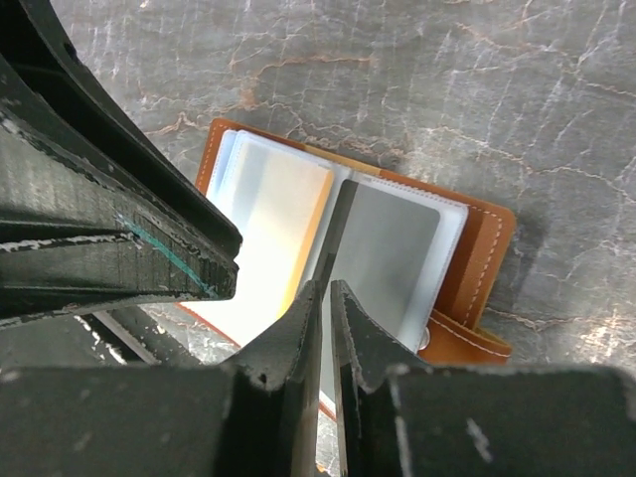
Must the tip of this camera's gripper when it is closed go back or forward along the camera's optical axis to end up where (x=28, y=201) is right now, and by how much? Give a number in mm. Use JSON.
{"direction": "back", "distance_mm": 35}

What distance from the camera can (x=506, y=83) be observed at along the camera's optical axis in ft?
0.530

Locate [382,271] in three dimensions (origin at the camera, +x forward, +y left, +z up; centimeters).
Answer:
(15.7, -2.4, -1.2)

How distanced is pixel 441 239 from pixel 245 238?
0.100 metres

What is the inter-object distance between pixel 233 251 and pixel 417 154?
0.279 ft

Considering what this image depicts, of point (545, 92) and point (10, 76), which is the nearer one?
point (10, 76)

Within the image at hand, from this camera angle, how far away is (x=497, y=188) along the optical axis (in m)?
0.162

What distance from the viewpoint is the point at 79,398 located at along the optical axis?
0.105 ft

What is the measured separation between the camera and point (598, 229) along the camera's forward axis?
0.146m

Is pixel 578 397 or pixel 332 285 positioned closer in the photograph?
pixel 578 397

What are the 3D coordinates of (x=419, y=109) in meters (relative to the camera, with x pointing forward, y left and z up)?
(0.177, -0.042, 0.054)

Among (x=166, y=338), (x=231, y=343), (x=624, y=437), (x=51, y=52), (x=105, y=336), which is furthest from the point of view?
(x=105, y=336)

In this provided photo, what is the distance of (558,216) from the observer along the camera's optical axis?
0.152 meters

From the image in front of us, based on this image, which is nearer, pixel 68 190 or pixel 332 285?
pixel 68 190

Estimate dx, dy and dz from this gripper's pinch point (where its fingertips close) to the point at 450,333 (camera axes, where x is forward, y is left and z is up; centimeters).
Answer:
(-1.2, -4.0, -1.3)

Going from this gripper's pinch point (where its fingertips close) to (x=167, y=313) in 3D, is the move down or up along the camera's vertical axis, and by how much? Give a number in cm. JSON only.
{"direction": "down", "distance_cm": 2.5}

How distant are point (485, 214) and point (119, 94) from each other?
236 mm

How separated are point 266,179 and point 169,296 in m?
0.083

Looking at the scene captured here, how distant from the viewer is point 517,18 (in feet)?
0.525

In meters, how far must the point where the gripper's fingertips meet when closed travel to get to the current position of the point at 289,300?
0.047

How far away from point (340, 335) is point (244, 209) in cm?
12.4

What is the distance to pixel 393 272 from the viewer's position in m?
0.153

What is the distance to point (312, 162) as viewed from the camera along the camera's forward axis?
188 mm

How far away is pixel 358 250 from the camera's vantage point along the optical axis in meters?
0.168

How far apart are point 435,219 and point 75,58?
0.124 m

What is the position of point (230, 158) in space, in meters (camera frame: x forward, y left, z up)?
(0.210, 0.043, 0.039)

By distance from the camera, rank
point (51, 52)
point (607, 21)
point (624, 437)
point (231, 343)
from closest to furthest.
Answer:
point (624, 437) < point (51, 52) < point (607, 21) < point (231, 343)
